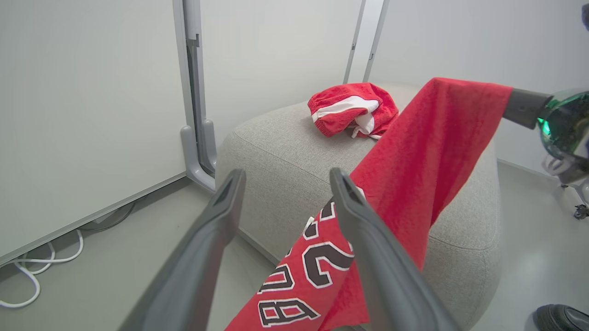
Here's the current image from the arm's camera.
Under 2200 mm from the camera, the point at <358, 65>?

yes

How far into the scene is the point at <270, 19>, counting from the camera? Measure in mm. Reply in plain English.

From the viewpoint of this photo, the point at <270, 19> is 781 mm away.

Between the point at <301, 25> and the point at <132, 18>, which is further from where the shot was taken? Reply in plain English.

Of the point at <132, 18> and the point at <301, 25>, the one with the larger depth is the point at <301, 25>.

